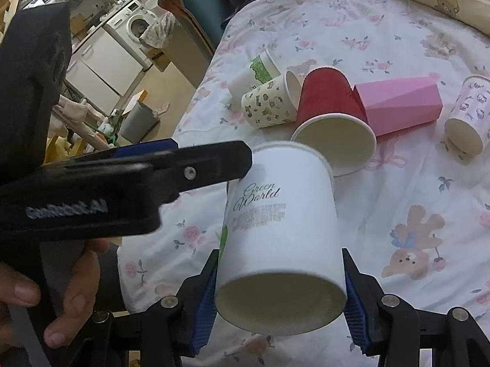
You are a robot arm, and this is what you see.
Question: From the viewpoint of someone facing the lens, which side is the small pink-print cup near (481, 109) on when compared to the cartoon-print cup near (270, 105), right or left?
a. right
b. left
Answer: b.

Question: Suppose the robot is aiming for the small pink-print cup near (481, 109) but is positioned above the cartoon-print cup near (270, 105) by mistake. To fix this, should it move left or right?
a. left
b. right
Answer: b.

